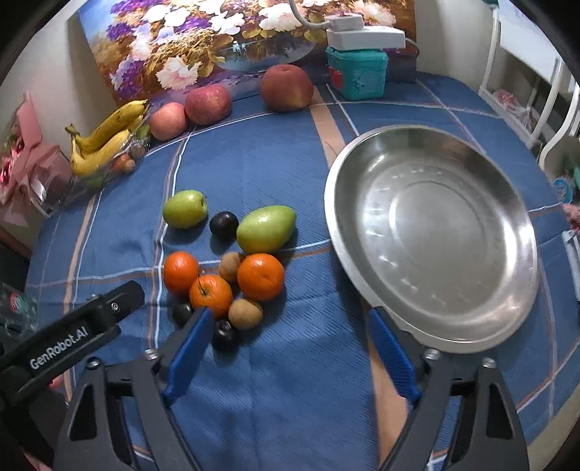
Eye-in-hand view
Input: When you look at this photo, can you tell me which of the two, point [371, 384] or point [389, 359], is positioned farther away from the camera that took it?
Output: point [371, 384]
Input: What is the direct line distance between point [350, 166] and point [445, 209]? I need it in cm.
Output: 11 cm
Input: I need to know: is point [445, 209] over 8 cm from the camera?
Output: yes
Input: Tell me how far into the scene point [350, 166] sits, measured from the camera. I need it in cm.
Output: 20 cm
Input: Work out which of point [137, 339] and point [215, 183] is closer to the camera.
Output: point [137, 339]
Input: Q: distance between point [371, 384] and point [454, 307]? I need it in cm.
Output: 9 cm
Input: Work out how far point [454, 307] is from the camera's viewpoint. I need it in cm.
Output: 14 cm
